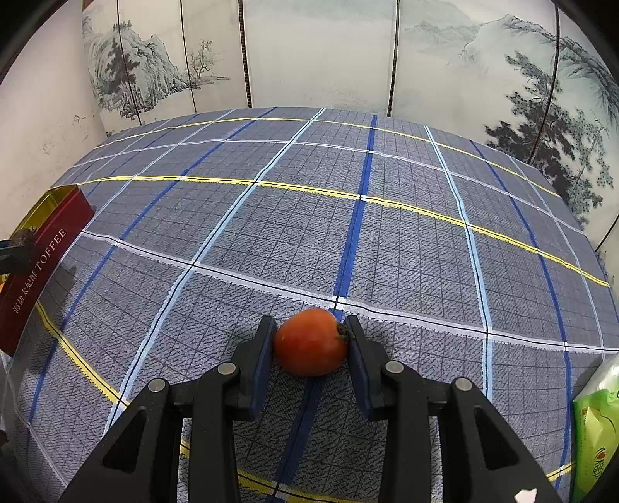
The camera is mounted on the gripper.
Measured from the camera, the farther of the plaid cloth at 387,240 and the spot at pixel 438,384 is the plaid cloth at 387,240.
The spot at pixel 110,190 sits 0.25m from the camera.
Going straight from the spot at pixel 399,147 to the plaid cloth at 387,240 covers 0.19m.
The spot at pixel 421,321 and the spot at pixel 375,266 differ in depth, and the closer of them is the spot at pixel 421,321.
